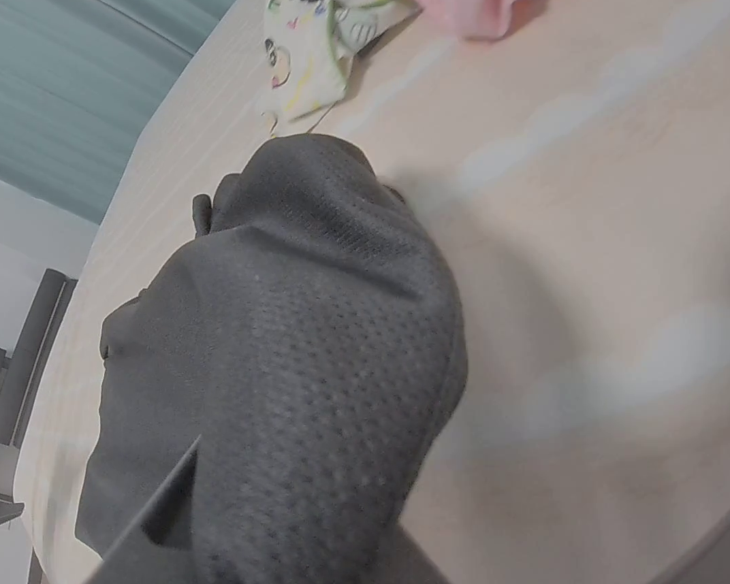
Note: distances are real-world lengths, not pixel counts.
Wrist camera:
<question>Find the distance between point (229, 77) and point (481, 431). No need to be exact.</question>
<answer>approximately 51 centimetres</answer>
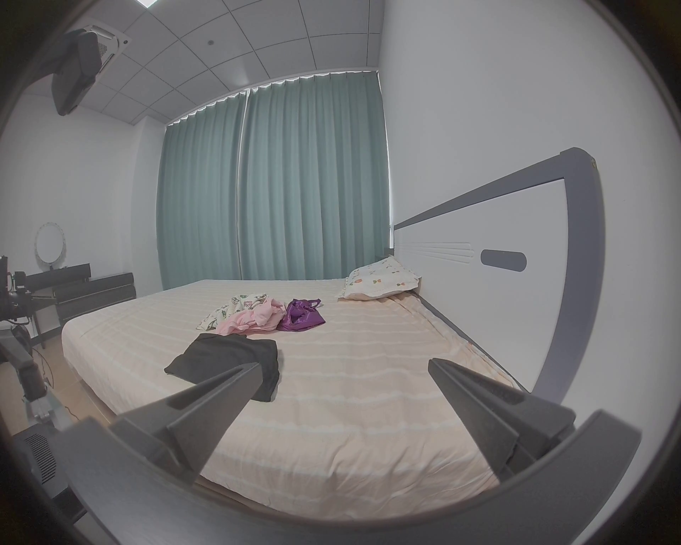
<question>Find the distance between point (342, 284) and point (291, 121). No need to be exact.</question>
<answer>approximately 196 centimetres</answer>
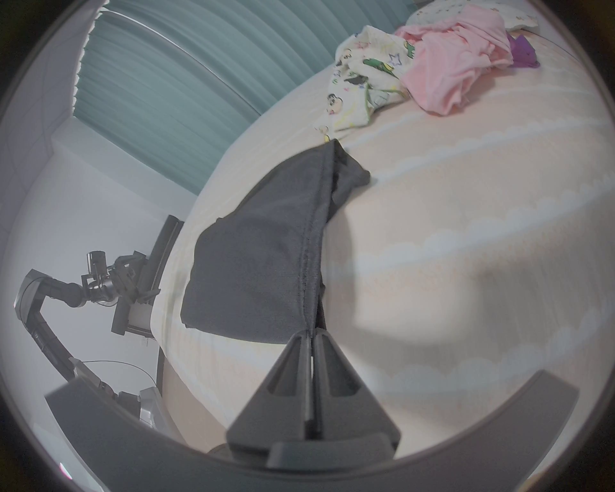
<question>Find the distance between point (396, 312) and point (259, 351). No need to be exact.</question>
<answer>approximately 12 centimetres</answer>
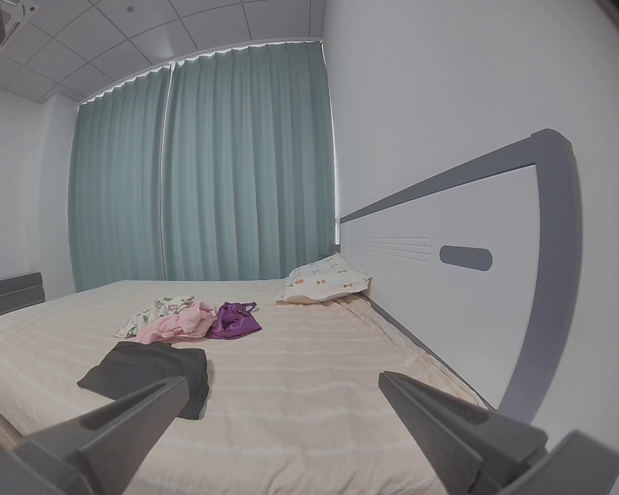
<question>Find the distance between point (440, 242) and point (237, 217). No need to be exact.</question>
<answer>approximately 175 centimetres</answer>
